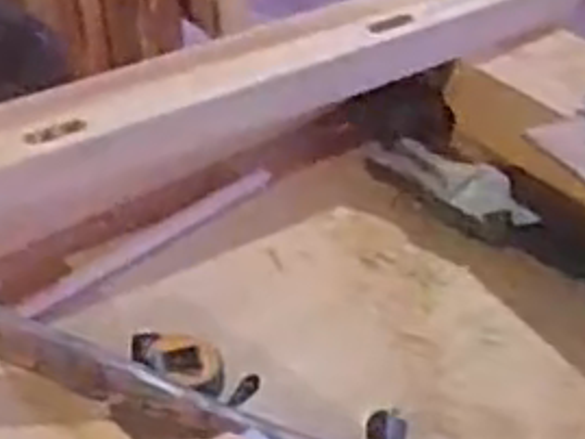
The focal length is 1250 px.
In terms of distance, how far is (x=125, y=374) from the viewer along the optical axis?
2.564ft

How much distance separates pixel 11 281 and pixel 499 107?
1.508ft

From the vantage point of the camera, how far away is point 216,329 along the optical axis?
93.7 cm

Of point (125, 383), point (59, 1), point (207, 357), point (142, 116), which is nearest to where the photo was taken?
point (125, 383)

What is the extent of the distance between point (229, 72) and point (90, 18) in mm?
1397

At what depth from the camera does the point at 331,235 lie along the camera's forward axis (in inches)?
40.25

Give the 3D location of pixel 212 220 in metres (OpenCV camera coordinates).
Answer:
(-0.066, 0.001, 1.023)

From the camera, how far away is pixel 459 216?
3.446ft

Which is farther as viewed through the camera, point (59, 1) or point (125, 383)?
point (59, 1)

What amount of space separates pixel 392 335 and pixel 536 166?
0.22 meters

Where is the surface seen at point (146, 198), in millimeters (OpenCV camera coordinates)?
(-119, -17, 1012)

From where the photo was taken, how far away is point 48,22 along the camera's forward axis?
7.747ft

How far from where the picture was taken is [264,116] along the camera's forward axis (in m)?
1.05

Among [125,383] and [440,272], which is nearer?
[125,383]

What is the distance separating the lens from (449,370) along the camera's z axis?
92.5cm

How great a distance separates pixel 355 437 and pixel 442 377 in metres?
0.09

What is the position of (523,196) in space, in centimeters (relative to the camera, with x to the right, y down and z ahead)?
(18.7, -1.9, 104.5)

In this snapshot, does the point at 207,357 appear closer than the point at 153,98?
Yes

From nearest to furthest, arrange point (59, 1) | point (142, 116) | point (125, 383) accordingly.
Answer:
point (125, 383)
point (142, 116)
point (59, 1)

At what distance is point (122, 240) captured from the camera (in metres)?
1.00

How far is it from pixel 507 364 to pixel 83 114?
1.209ft

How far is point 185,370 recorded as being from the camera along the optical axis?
86.5 centimetres

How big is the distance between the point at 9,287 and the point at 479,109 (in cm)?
44.9
